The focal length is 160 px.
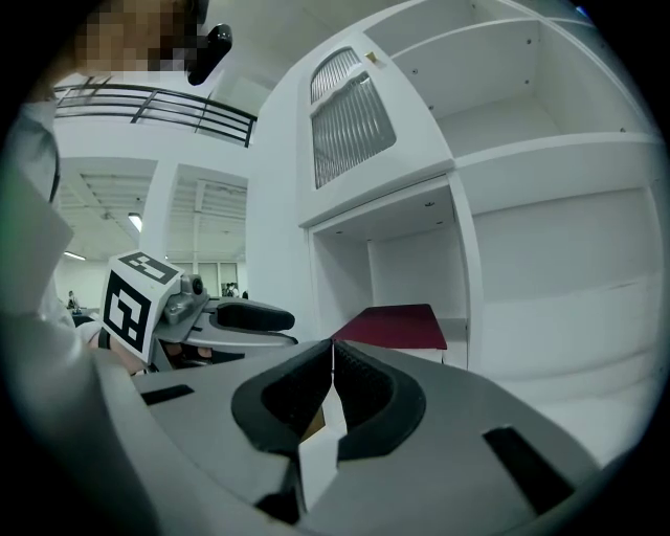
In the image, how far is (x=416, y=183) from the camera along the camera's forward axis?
0.603 ft

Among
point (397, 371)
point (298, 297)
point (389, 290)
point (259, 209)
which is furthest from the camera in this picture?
point (259, 209)

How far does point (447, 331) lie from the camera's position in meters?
0.27

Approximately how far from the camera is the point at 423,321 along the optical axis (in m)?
0.23

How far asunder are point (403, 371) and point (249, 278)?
1546 mm

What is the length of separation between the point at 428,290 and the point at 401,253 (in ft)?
0.40

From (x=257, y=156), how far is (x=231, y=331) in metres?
1.92

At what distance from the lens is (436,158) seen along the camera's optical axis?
0.489 feet

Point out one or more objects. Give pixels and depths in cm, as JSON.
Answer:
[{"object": "book", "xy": [398, 327], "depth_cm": 22.7}]

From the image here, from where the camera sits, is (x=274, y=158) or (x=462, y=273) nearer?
(x=462, y=273)

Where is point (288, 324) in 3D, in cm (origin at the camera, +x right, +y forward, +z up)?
(-6.0, 19.6, -7.6)

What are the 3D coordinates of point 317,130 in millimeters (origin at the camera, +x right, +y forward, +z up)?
(-39, 305, 319)

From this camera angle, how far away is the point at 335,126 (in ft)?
0.87

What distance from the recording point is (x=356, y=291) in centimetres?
41.2

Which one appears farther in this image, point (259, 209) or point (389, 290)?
point (259, 209)

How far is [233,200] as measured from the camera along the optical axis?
2.14m

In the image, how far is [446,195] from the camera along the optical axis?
0.596 feet

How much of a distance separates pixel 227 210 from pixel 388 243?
2.94 m
